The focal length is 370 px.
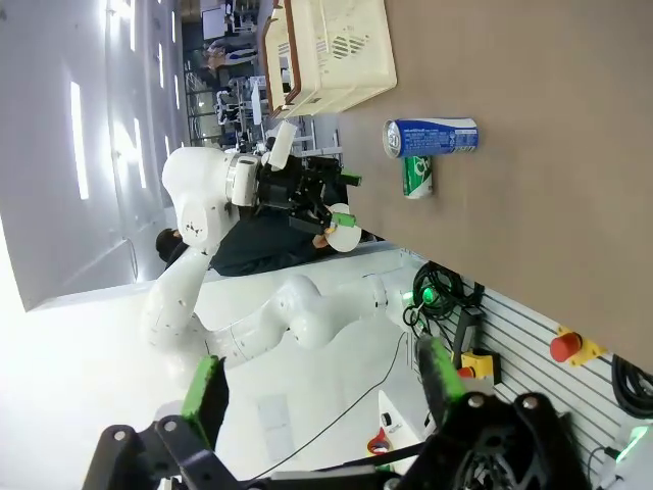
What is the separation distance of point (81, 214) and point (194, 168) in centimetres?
285.0

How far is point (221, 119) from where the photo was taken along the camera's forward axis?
217.01 inches

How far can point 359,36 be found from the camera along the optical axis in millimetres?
623

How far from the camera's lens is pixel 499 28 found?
0.378m

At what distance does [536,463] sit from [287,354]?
1855 millimetres

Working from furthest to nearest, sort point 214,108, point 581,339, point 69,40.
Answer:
point 214,108 > point 69,40 > point 581,339

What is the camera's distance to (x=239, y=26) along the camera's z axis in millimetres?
5484

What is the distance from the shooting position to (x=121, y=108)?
369.9 cm

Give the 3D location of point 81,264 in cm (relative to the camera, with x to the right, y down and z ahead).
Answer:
(-203.7, 10.3, 260.3)

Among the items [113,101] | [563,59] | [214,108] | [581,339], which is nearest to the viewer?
[563,59]

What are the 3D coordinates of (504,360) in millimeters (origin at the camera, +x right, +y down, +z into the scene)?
(377, 229, 697)

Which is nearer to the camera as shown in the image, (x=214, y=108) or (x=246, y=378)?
(x=246, y=378)

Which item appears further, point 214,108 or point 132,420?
point 214,108

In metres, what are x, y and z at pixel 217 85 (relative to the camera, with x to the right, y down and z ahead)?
(-1.827, -2.816, 5.612)

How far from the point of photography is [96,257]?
2.901 m

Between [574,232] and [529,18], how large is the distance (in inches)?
10.09

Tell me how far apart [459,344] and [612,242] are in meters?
0.536

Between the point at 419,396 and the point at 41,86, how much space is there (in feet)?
10.539

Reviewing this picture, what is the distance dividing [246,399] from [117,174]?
299.1cm

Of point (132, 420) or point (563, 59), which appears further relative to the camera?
point (132, 420)

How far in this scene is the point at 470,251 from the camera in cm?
56.4

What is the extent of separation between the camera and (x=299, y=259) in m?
1.855

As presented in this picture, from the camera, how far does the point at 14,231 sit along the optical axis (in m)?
1.733
